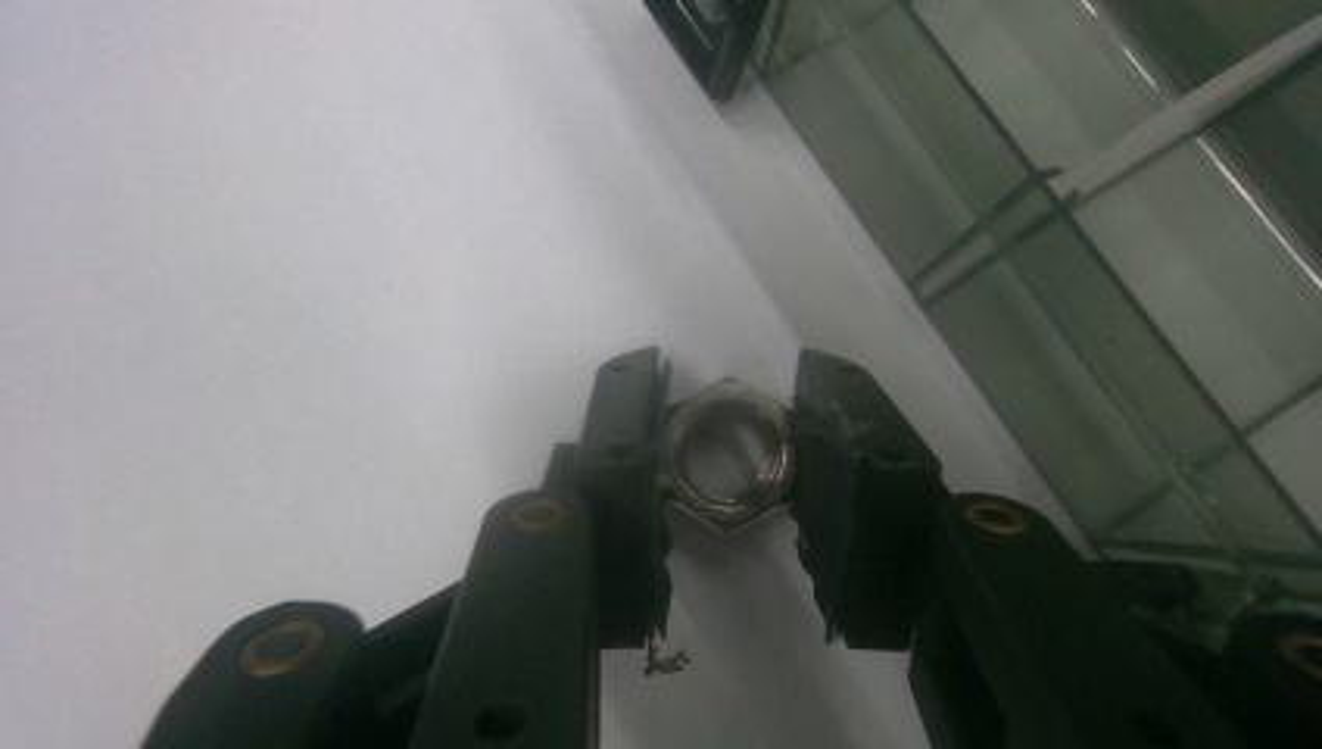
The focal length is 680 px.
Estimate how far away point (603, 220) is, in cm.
11.7
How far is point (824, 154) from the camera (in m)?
0.114
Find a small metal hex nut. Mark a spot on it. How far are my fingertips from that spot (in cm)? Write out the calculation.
Where the fingertips would meet: pixel (713, 413), depth ~ 11.2 cm
Small metal hex nut: pixel (728, 441), depth ~ 9.3 cm
Ahead = object depth - fingertip depth = 9.3 - 11.2 = -1.9 cm
Right of the fingertips ~ 0.0 cm
Down from the fingertips ~ 0.3 cm
Straight-line distance = sqrt(ahead**2 + right**2 + down**2) = sqrt((-1.9)**2 + 0.0**2 + 0.3**2) = 1.9 cm
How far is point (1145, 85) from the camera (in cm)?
12.2
